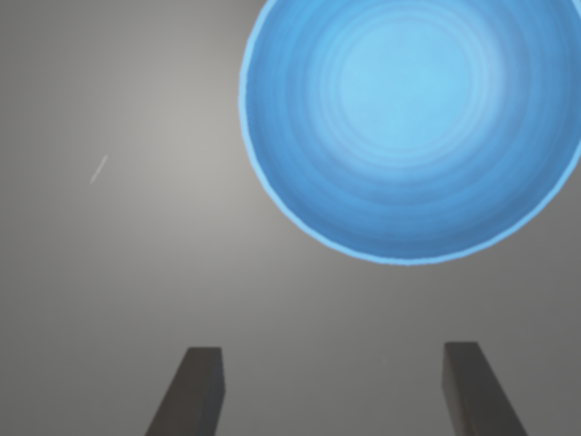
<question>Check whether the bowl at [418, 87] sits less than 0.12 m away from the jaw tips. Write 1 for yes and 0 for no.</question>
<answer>0</answer>
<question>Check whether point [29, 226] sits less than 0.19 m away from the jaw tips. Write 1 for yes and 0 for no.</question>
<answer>0</answer>
